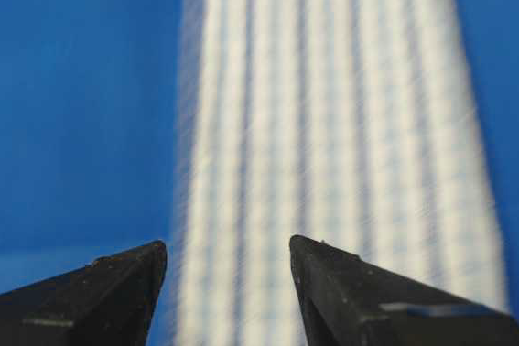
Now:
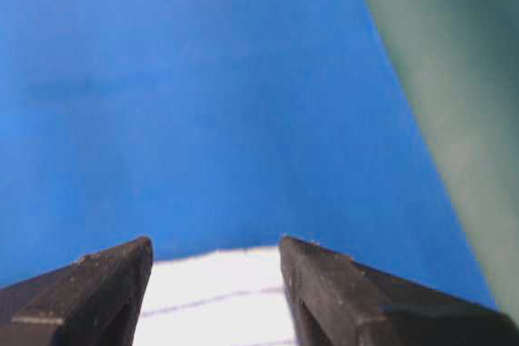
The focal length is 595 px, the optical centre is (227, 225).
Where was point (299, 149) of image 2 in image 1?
out of view
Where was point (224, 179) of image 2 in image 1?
out of view
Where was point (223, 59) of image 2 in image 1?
out of view
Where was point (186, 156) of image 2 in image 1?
out of view
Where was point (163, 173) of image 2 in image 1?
out of view
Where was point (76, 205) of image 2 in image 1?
out of view
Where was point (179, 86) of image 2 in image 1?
out of view
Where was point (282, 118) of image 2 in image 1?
out of view
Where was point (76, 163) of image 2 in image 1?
out of view
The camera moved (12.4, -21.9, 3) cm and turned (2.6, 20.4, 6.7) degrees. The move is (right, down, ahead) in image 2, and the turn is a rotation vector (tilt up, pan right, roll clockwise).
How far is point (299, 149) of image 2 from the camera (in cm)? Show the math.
Match in image 1: out of view, so can't triangulate
Depth by eye ≈ 33.2 cm
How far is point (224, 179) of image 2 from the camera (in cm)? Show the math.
Match in image 1: out of view, so can't triangulate
Depth by eye ≈ 32.2 cm
